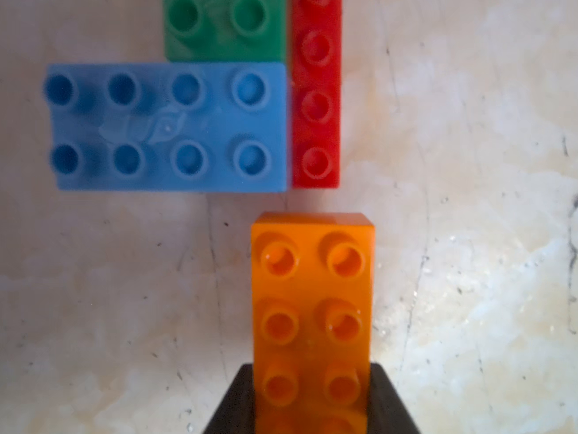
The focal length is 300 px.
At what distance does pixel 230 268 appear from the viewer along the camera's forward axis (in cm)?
12.5

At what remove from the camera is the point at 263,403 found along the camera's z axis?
0.08 meters

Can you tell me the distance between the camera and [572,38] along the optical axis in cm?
10.2

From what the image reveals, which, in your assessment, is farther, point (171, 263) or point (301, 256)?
point (171, 263)

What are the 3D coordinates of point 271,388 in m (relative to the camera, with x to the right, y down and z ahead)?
(-0.004, 0.041, 0.078)

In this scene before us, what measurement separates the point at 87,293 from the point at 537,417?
19.7cm

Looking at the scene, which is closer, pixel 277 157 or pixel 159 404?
pixel 277 157

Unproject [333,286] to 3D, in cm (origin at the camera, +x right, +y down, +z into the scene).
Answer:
(1.1, 1.6, 7.5)

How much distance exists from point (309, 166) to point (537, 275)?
0.335ft

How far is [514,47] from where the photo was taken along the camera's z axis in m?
0.10

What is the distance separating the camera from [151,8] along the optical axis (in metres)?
0.12

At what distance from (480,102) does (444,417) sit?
0.401 feet

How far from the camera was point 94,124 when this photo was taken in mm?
80

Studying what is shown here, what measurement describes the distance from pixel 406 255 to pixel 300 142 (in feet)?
0.20

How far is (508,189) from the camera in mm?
111

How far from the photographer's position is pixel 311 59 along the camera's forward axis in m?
0.09

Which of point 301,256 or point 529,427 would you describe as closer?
point 301,256

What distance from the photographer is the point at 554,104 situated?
106mm

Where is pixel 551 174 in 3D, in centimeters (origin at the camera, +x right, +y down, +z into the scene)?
(10.2, -1.5, 10.9)

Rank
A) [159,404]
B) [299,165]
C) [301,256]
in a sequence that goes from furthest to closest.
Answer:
[159,404] → [299,165] → [301,256]

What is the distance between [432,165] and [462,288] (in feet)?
0.16

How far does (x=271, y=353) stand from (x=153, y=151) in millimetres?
57

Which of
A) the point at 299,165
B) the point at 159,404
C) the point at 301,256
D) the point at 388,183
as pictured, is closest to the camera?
the point at 301,256
